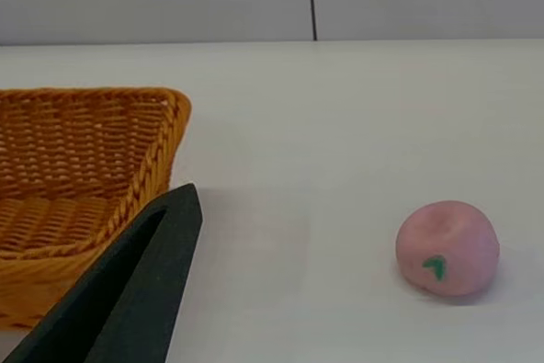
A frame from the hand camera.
* **the peach at (447, 247) depth:** 14 inches
